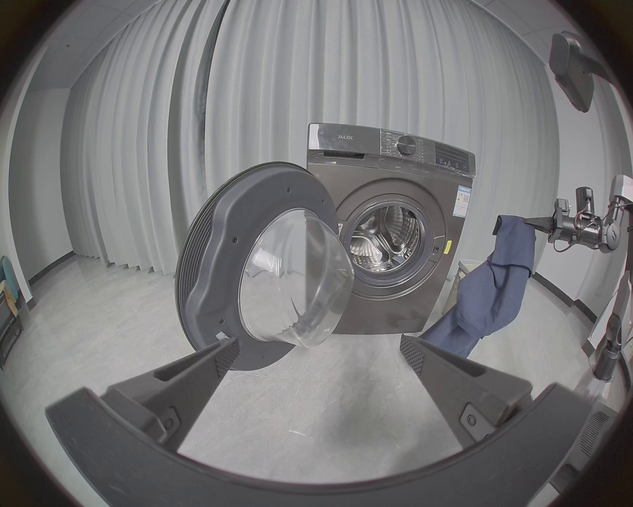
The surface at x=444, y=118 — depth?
Roughly 74.1 cm.

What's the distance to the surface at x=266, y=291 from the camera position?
Roughly 25.6 cm.

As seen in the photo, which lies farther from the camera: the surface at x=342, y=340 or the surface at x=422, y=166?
The surface at x=342, y=340.

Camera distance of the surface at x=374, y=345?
Roughly 70.2 cm.

